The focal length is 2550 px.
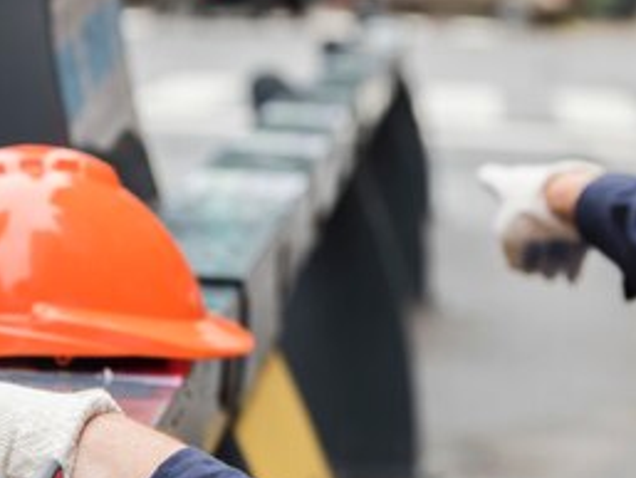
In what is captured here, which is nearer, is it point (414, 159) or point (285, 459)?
point (285, 459)

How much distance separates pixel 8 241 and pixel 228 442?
99 centimetres

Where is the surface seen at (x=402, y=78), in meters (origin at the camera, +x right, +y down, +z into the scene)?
(0.34, -0.65, 10.23)

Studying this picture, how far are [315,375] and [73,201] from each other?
3.57 meters

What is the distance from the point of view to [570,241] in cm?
395

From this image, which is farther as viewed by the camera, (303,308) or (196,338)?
(303,308)

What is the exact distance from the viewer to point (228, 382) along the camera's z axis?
331 cm

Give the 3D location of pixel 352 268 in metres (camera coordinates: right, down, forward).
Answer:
(0.09, 0.08, 6.67)

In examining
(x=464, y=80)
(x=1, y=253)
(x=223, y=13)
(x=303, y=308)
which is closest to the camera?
(x=1, y=253)

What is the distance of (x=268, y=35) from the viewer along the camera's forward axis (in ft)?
107

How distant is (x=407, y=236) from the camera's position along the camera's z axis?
10.2 metres

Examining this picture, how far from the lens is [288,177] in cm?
506

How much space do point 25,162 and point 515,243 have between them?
1.23m

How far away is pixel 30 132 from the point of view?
3.87m

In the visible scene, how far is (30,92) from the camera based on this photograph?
152 inches

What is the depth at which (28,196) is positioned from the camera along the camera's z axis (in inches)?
113

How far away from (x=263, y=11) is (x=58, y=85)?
3660 centimetres

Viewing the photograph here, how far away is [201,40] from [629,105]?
399 inches

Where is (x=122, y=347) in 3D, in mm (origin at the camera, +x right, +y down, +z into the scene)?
(-217, 121, 2853)

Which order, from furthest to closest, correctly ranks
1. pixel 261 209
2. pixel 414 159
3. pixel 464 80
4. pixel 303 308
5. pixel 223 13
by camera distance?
pixel 223 13, pixel 464 80, pixel 414 159, pixel 303 308, pixel 261 209

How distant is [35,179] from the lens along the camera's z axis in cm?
291

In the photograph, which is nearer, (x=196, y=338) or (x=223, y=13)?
(x=196, y=338)

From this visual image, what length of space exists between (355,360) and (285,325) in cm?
60
